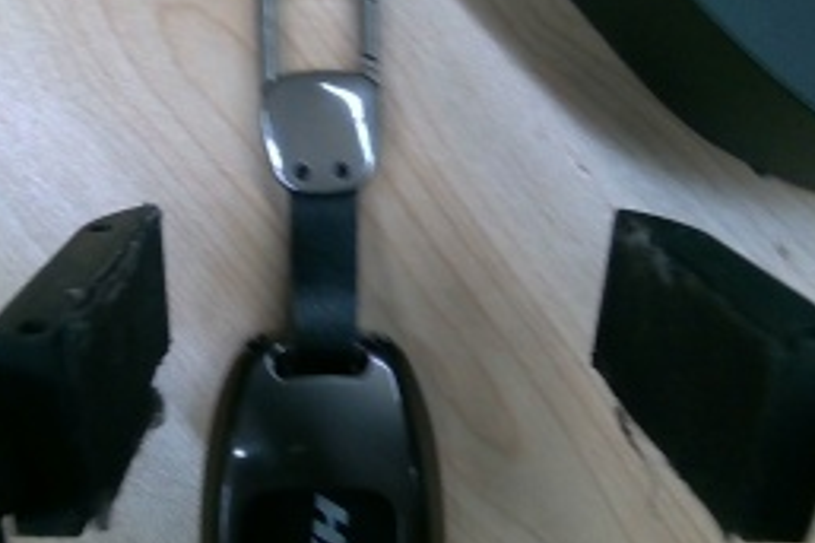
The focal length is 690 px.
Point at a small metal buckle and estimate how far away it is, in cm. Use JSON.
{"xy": [318, 106], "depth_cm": 11.7}
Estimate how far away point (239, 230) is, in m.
0.126
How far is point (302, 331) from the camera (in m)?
0.117
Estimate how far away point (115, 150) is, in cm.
12.6
